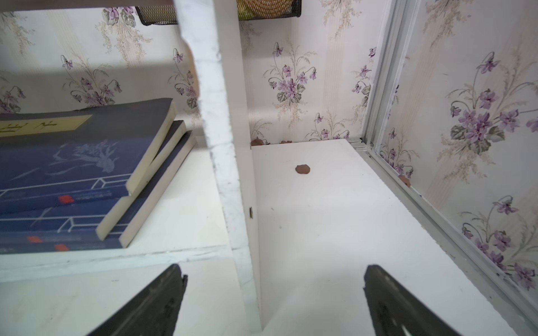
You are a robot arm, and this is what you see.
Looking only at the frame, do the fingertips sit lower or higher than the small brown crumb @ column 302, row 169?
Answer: lower
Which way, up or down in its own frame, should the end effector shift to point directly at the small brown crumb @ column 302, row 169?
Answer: down
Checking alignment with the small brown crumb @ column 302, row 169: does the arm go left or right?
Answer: right
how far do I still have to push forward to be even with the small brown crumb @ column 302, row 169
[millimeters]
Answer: 276
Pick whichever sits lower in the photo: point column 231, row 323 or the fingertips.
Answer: point column 231, row 323
